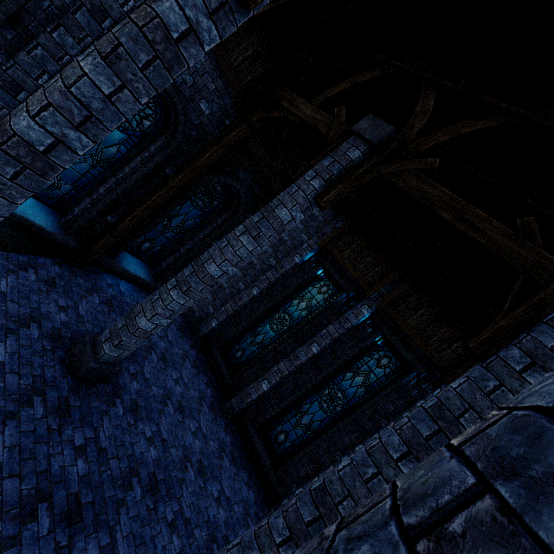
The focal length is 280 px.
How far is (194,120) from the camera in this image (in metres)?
6.61

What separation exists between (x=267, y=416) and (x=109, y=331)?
5.33m

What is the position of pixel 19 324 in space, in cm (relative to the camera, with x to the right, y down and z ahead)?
(-456, 84, 491)

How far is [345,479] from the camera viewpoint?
123 inches

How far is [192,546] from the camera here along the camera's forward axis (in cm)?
493

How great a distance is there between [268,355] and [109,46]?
838cm

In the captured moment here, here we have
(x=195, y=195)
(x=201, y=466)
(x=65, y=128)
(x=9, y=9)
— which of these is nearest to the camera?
(x=65, y=128)

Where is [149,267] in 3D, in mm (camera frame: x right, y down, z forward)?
(-4314, -307, 9359)

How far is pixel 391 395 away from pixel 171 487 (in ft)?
18.7

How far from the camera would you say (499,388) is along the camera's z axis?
9.75 feet

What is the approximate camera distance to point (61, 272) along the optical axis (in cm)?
669

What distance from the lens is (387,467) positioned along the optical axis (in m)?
3.04

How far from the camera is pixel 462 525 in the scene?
552mm

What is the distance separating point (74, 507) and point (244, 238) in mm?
4632

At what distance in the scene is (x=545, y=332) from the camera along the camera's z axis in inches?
119

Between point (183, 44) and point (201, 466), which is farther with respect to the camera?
point (201, 466)

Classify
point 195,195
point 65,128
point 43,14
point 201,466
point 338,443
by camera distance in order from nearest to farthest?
point 65,128 → point 43,14 → point 201,466 → point 338,443 → point 195,195

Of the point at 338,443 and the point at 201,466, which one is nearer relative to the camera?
the point at 201,466

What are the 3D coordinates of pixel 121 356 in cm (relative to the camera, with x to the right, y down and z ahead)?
(-302, 154, 539)

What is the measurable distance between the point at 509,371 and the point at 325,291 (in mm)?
6816

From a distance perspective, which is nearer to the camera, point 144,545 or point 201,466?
point 144,545

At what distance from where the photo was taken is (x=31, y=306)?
5.34 meters

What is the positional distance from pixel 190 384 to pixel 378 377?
5524mm
